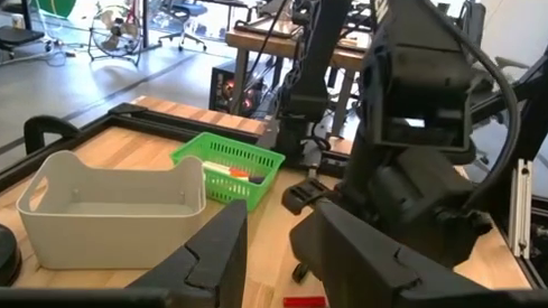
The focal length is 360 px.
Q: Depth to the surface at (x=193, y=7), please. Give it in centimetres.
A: About 451.7 centimetres from the camera.
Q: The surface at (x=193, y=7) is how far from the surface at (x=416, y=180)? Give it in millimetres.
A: That's roughly 4791 millimetres.
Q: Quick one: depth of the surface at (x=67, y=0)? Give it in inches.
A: About 170.3 inches.
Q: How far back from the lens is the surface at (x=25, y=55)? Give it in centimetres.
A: The depth is 393.8 centimetres.
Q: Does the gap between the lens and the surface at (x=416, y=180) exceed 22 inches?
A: Nope
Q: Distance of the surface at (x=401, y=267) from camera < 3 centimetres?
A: Nope
